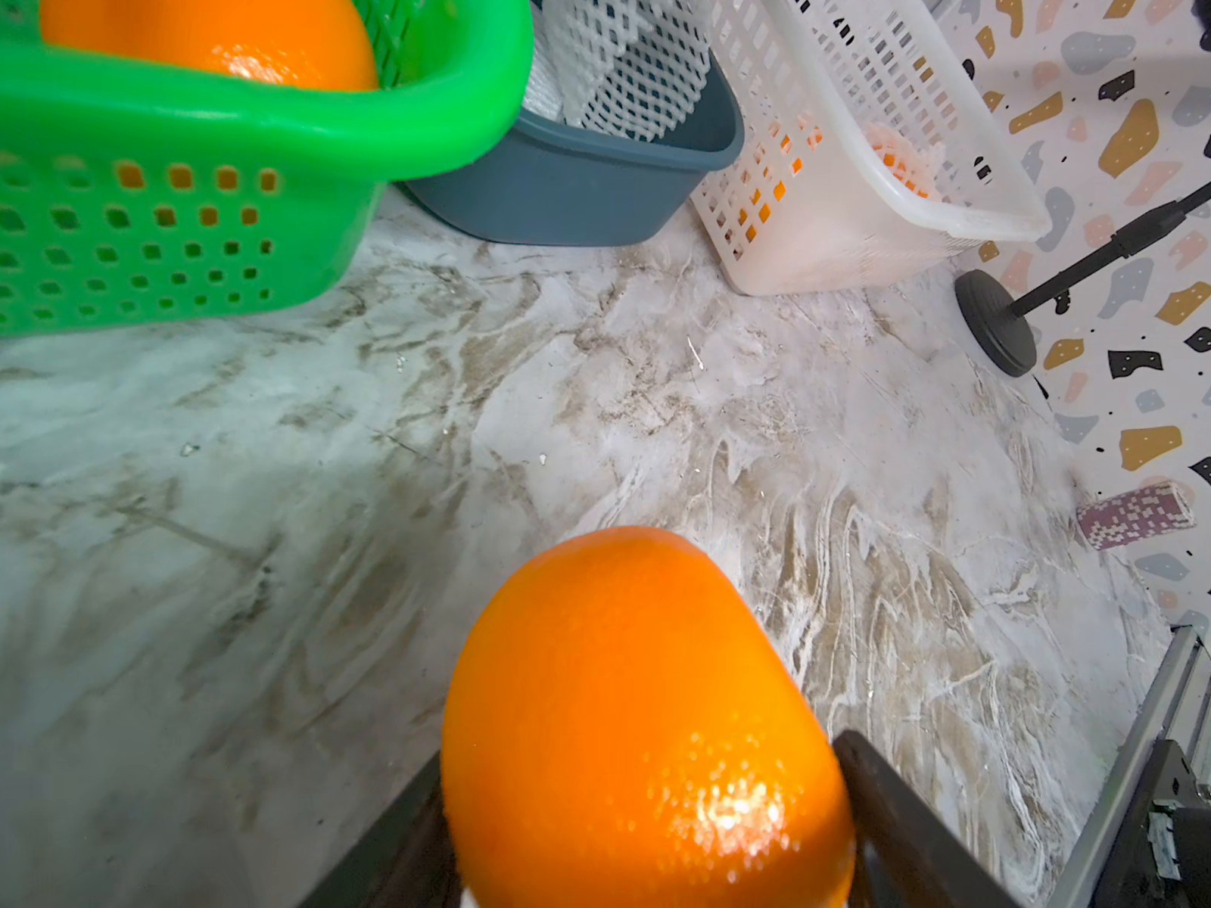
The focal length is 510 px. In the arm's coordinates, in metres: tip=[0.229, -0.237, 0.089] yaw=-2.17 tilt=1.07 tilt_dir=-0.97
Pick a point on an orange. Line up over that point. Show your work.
Orange: at (639, 724)
Going straight down, the gripper lands at: (650, 760)
Gap right in the image ≈ -0.019 m
Gap up in the image ≈ 0.004 m
Image right, in the arm's axes = (cos(yaw), sin(yaw)) = (cos(-2.17), sin(-2.17)) = (-0.564, -0.826)
Image up, in the arm's axes = (-sin(yaw), cos(yaw)) = (0.826, -0.564)
Move = gap right × image right + gap up × image up = -0.019 × (-0.564, -0.826) + 0.004 × (0.826, -0.564) = (0.014, 0.013) m
New position = tip + move = (0.229, -0.237) + (0.014, 0.013) = (0.243, -0.224) m
Distance to move = √(0.014² + 0.013²) = 0.019 m
Lined up before the move (within 0.02 m)? 0.019 < 0.02, so yes
